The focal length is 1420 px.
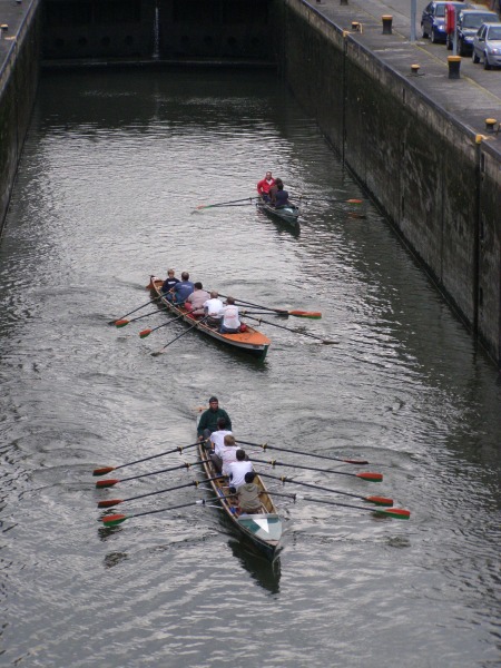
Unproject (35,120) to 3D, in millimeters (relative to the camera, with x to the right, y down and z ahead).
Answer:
(-10969, -10856, 72062)

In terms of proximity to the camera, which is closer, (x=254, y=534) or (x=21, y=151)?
(x=254, y=534)

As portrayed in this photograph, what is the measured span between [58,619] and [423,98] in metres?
26.6

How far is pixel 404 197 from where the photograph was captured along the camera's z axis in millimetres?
50562

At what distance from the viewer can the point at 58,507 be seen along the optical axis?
1224 inches

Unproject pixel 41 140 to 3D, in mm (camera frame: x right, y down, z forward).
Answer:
(-9956, -9213, 67500)

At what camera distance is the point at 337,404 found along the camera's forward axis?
36.4 m

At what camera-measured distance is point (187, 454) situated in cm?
3369

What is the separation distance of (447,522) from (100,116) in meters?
47.0

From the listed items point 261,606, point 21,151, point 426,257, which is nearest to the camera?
point 261,606

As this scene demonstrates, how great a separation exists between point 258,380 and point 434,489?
315 inches

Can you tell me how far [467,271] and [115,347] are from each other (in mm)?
10426

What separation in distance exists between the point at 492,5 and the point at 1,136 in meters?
31.8

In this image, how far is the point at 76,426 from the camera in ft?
115

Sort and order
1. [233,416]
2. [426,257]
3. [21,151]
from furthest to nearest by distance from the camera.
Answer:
[21,151] → [426,257] → [233,416]

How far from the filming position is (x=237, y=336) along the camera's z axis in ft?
132

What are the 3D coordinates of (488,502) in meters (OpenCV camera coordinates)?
(5.19, 3.68, 30.91)

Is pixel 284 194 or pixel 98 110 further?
pixel 98 110

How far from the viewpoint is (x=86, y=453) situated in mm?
33562

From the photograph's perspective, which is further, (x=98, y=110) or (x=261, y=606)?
(x=98, y=110)

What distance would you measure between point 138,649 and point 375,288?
72.3ft

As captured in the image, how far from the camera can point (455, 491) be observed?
31453 millimetres

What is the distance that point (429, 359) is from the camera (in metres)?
39.6
